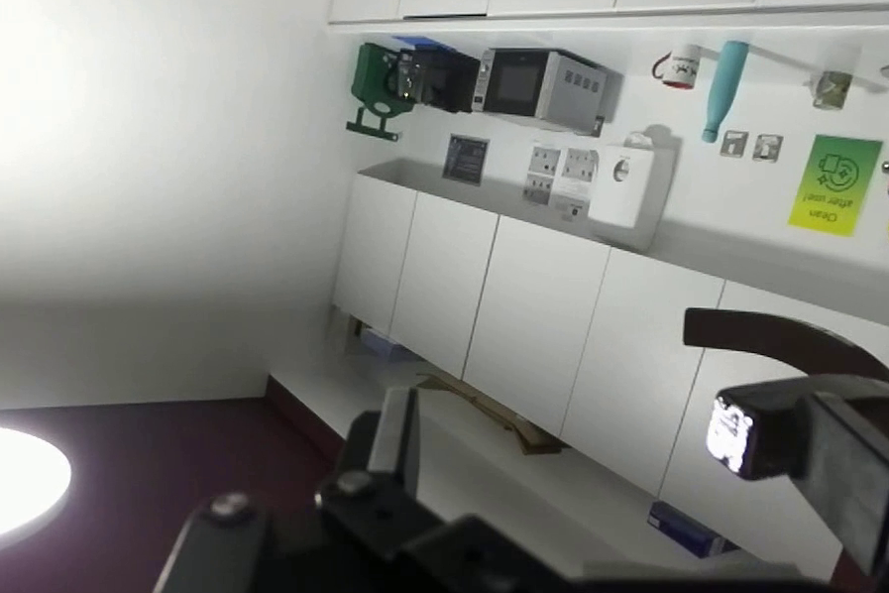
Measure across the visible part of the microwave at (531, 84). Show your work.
Actual size ≈ 50.6 cm
Endpoints: (479, 73), (601, 100)
Size in pixels = √((601 − 479)² + (100 − 73)²) = 125 px
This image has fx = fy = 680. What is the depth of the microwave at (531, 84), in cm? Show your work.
Distance from the camera = focal length × actual size ÷ size in pixels = 680 × 50.6 ÷ 125 = 275.3 cm
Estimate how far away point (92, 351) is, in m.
3.126
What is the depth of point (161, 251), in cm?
315.0
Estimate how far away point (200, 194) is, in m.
3.168
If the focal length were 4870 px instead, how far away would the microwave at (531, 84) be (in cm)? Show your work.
Distance from the camera = focal length × actual size ÷ size in pixels = 4870 × 50.6 ÷ 125 = 1971.4 cm
